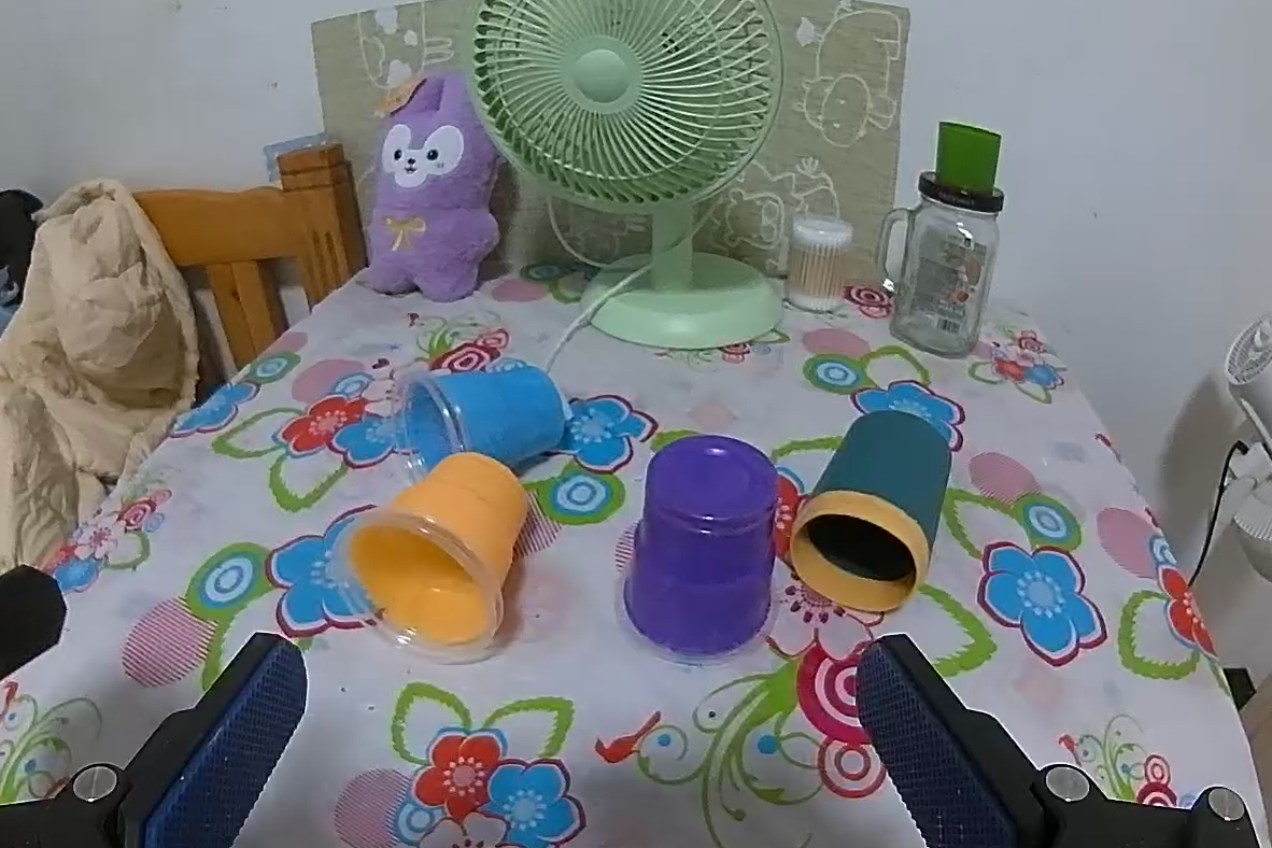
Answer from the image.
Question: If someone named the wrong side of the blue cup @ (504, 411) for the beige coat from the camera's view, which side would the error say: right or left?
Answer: Right

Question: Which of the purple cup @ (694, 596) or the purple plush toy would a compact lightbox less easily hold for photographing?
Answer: The purple plush toy

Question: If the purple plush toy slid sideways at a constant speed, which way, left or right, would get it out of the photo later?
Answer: Right

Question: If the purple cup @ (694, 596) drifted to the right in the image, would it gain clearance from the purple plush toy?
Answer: Yes

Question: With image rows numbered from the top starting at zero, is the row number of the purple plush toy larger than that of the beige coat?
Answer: No

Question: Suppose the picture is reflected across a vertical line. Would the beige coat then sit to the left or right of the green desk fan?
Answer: Right

